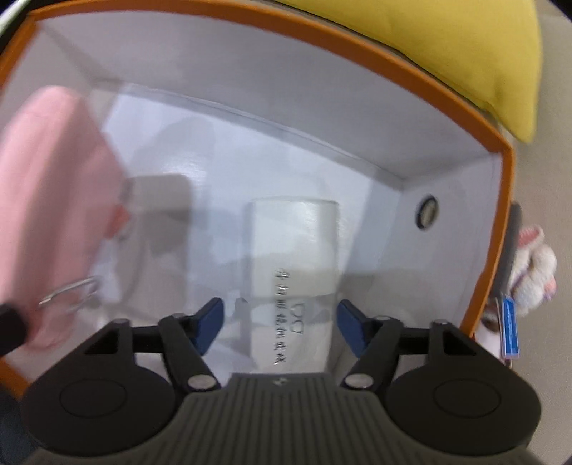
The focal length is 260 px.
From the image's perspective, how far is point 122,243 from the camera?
166 mm

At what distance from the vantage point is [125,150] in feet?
0.537

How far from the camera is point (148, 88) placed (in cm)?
16.2

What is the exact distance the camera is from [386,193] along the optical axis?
188 millimetres

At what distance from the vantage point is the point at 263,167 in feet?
0.582

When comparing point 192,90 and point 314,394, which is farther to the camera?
point 192,90

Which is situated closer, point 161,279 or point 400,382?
point 400,382

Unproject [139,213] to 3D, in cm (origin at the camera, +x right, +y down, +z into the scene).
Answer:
(-10.3, -2.2, 16.7)

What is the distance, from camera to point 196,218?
0.568 feet

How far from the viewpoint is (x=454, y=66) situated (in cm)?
16.9

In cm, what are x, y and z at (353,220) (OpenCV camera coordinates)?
(5.0, -1.7, 18.5)

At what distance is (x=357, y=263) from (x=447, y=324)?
10.7 cm

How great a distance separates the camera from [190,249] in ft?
0.567

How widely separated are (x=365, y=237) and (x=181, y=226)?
13.1 centimetres

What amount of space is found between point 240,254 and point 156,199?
2.84 inches

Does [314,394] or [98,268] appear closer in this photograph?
[314,394]

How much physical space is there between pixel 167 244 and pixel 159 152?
0.066 meters
